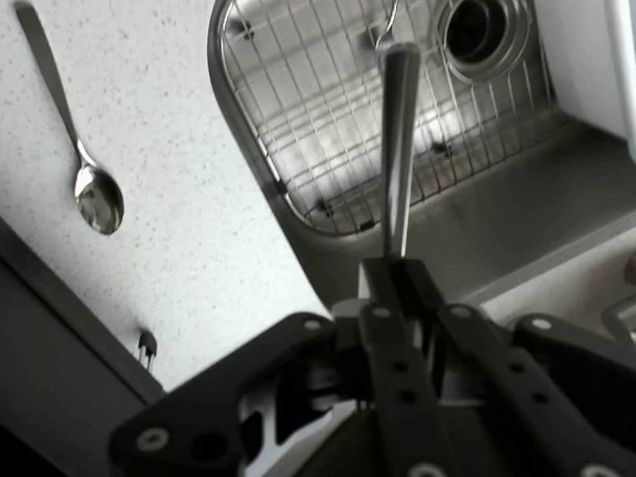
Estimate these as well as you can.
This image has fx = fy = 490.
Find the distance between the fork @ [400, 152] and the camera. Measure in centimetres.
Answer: 15.9
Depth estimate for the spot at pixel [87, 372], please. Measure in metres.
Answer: 0.308
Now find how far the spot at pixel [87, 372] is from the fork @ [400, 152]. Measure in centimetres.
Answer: 25.7
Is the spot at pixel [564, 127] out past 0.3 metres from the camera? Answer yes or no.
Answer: yes
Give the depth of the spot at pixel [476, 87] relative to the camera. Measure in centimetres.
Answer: 66.8
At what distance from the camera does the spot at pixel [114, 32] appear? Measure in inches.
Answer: 12.8
